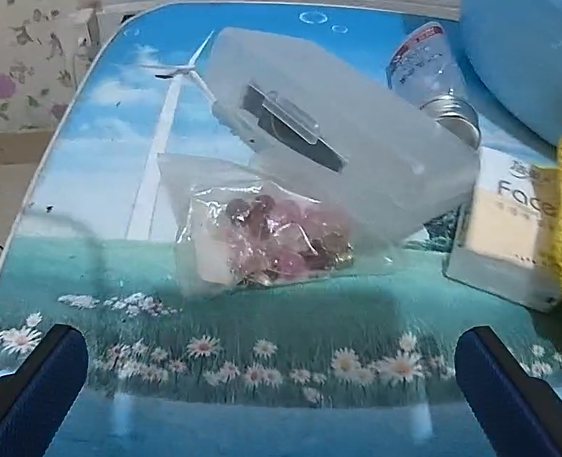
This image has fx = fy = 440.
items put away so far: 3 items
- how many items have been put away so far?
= 3 items have been put away so far.
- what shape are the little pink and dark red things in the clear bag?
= they look round, like small beads or balls.
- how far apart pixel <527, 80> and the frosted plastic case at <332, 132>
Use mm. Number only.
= 125
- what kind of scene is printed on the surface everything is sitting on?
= it's a grassy field with white daisies and a wind turbine under a blue sky.
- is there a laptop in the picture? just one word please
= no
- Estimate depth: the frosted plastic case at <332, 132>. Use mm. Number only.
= 147
